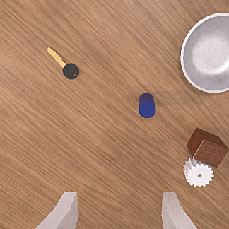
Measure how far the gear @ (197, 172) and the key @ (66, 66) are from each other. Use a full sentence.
The gear @ (197, 172) and the key @ (66, 66) sit about 24.1 cm from each other.
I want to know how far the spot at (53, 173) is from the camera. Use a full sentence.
The distance from the camera to the spot at (53, 173) is 36.8 cm.
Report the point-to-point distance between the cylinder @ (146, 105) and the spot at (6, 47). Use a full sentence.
The Euclidean distance from the cylinder @ (146, 105) to the spot at (6, 47) measures 19.9 cm.
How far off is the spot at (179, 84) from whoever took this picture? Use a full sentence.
The spot at (179, 84) is at a depth of 29.9 cm.
